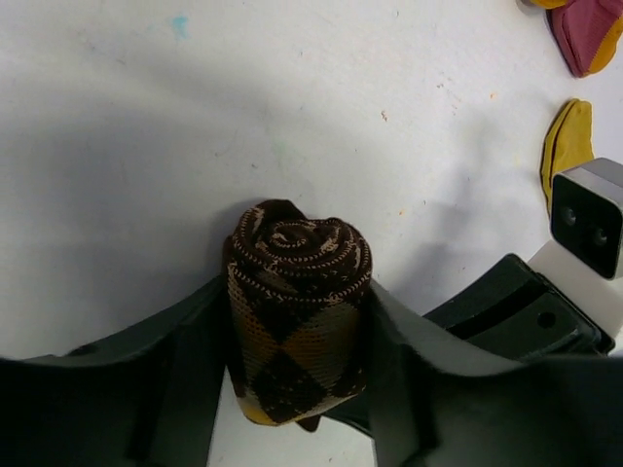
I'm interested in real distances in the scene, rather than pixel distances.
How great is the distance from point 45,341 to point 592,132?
0.485 m

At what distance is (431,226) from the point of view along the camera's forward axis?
23.8 centimetres

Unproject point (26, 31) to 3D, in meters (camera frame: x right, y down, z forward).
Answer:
(-0.072, -0.052, 0.096)

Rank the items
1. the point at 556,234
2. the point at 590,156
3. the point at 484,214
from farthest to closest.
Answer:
the point at 590,156 > the point at 484,214 > the point at 556,234

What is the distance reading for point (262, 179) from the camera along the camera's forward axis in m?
0.151

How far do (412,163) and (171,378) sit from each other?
169 mm

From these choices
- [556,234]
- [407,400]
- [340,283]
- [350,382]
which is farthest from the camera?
[556,234]

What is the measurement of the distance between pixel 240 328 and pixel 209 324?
1.1 centimetres

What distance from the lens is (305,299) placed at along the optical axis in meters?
0.110

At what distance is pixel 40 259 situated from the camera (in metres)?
0.109

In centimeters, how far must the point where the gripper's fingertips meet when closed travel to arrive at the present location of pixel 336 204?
4.9

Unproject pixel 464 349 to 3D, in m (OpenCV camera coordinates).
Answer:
(0.032, 0.023, 0.078)

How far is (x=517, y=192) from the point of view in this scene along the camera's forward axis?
0.308 meters

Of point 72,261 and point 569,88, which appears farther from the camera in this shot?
point 569,88

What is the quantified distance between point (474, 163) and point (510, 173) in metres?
0.059

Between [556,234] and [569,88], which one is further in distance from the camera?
[569,88]

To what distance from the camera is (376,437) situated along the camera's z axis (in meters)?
0.108

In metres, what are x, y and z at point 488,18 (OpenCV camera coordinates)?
(0.106, -0.129, 0.225)

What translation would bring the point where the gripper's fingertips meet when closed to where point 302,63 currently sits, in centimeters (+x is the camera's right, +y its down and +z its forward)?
(0.3, -8.6, 0.1)

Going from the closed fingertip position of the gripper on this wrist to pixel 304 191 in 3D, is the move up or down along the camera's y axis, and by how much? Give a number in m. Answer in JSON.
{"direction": "up", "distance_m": 0.037}

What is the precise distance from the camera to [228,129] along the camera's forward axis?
0.449 ft

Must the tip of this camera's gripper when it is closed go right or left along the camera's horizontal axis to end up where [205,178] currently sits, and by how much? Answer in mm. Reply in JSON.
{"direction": "left", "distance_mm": 31}

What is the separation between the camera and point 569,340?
0.492ft

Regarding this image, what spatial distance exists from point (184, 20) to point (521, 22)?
235 mm

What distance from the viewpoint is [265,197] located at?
15.4 centimetres
